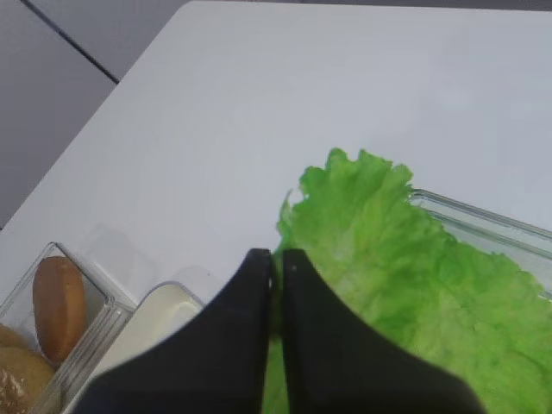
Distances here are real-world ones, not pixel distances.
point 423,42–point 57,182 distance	498 mm
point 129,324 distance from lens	356 mm
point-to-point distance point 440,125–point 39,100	836 mm
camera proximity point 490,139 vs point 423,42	point 490,139
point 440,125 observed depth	337 mm
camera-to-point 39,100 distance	877 mm
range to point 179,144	495 mm
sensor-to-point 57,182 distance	588 mm
